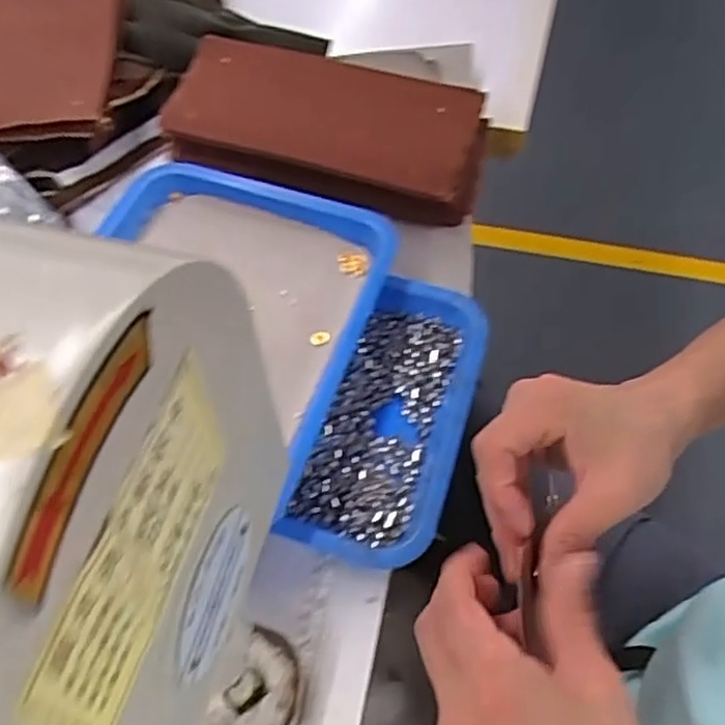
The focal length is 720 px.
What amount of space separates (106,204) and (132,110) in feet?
0.292

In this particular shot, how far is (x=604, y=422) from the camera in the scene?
13.80 inches

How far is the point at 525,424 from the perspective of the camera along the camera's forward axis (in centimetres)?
34.4

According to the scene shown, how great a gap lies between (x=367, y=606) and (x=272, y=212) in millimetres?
307

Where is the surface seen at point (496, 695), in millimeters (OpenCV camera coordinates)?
(54, 135, 292)

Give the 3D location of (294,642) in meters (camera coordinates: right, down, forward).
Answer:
(-0.044, 0.180, 0.463)

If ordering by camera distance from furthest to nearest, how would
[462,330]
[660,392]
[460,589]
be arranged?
[462,330], [660,392], [460,589]

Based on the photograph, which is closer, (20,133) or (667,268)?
(20,133)

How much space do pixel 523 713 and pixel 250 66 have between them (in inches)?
21.45

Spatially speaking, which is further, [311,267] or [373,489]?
[311,267]

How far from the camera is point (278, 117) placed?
610mm

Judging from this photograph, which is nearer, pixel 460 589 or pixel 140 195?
pixel 460 589

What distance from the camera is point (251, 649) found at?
454mm

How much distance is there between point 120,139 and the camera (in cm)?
63.2

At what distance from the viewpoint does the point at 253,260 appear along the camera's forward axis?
1.822ft

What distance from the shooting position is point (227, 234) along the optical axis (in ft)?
1.877

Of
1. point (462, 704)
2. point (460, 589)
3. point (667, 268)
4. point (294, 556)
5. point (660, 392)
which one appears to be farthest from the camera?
point (667, 268)

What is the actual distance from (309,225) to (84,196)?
21.3 cm

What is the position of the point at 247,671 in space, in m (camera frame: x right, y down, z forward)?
(-0.072, 0.193, 0.450)

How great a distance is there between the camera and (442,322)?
55.6 cm

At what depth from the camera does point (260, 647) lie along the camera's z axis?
1.496ft

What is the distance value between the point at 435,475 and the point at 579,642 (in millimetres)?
173

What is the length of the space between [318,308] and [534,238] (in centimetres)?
106.9
